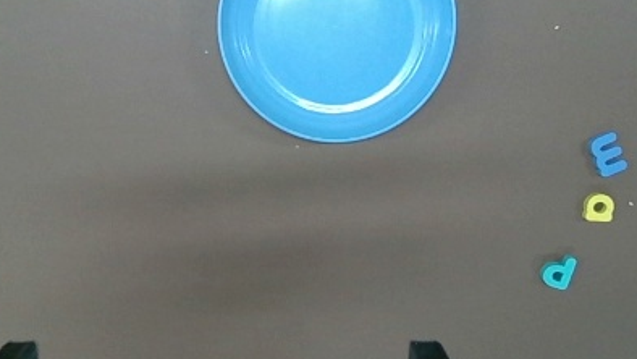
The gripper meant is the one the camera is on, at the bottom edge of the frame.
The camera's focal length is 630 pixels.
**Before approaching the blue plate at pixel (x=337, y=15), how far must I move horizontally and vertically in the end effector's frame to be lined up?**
You'd move 7.1 cm to the right and 11.7 cm up.

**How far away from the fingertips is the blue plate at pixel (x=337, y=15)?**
Distance is 40.7 cm.

